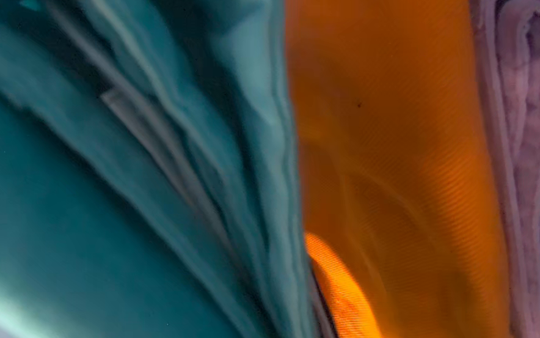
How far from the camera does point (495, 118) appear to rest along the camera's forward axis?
4.26 inches

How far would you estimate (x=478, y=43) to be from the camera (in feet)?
0.350

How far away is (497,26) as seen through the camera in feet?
0.348

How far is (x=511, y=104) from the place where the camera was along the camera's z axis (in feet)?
0.355

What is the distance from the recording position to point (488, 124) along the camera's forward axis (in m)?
0.110

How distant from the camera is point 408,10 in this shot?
0.102m

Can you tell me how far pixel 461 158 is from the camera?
104 mm

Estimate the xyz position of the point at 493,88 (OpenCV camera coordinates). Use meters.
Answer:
(0.060, -0.020, 0.107)

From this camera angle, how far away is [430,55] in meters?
0.102

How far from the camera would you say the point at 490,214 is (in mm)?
106
